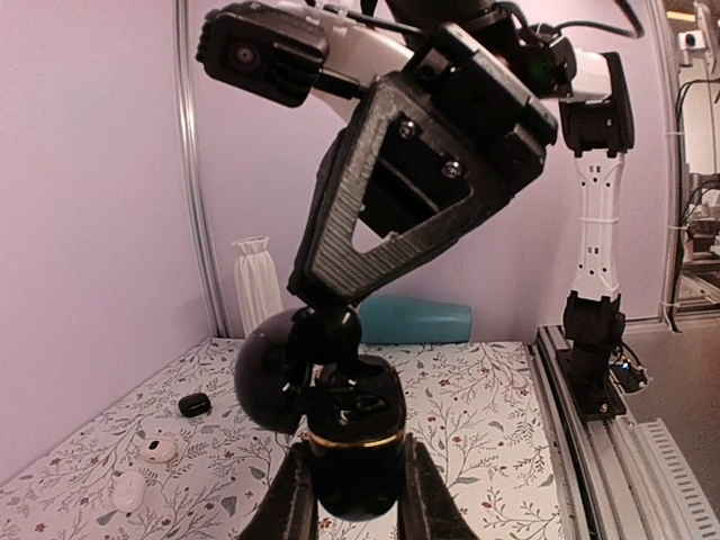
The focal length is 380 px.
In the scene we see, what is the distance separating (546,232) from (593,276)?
265mm

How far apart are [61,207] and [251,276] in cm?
36.3

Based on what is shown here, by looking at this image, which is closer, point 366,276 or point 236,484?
point 366,276

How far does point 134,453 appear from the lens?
1.457ft

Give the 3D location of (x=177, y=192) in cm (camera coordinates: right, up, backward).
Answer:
(-40.6, 16.2, -79.7)

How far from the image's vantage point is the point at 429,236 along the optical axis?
4.71 inches

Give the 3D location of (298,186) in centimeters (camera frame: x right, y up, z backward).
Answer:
(-12.0, 16.4, -78.4)

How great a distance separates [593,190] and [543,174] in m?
0.26

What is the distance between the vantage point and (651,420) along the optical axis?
373mm

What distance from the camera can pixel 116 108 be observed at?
607 mm

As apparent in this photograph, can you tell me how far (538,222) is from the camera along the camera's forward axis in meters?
0.68

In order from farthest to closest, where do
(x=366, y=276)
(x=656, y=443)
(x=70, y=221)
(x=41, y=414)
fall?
1. (x=70, y=221)
2. (x=41, y=414)
3. (x=656, y=443)
4. (x=366, y=276)

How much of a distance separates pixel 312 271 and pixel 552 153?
0.69 metres

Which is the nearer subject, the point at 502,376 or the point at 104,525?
the point at 104,525

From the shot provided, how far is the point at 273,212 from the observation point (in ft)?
2.67

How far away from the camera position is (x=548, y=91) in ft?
0.70

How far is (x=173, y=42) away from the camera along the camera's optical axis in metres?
0.74

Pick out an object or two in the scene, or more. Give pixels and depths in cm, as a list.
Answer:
- small black earbud [327, 331]: 9.8 cm
- black charging case [354, 440]: 7.0 cm
